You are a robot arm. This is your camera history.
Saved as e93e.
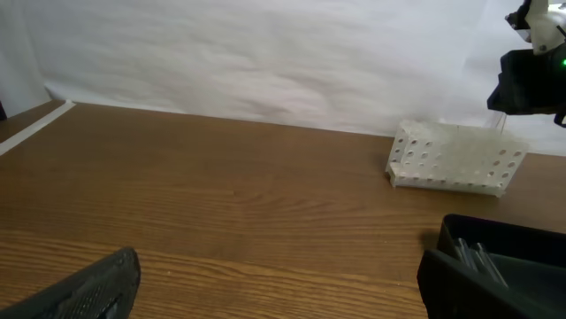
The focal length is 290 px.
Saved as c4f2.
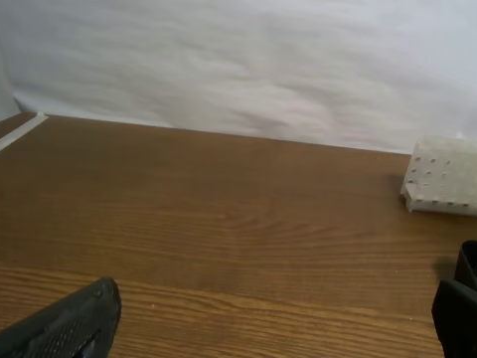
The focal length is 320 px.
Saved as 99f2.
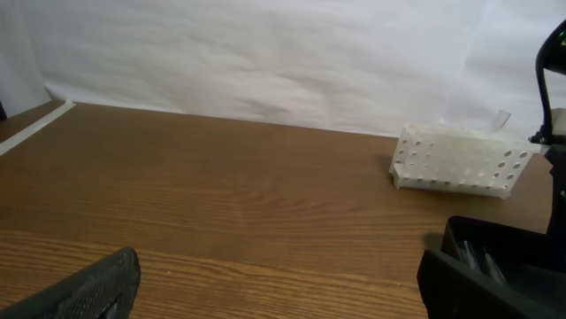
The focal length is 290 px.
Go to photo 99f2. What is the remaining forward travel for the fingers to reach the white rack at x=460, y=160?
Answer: 33.8 centimeters
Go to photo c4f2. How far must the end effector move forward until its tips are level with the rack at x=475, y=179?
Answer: 33.8 centimeters
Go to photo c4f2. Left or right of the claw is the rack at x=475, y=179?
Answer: right
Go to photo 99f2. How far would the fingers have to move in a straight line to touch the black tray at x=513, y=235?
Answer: 36.4 centimeters
